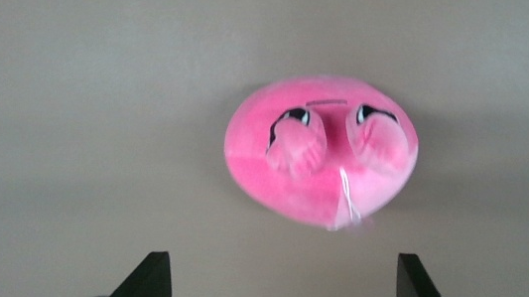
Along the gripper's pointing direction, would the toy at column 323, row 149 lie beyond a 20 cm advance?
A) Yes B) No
B) No
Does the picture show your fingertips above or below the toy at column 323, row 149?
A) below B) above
A) below
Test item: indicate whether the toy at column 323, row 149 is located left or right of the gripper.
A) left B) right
B) right
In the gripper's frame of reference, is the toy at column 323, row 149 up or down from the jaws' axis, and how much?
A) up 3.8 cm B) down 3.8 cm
A) up 3.8 cm
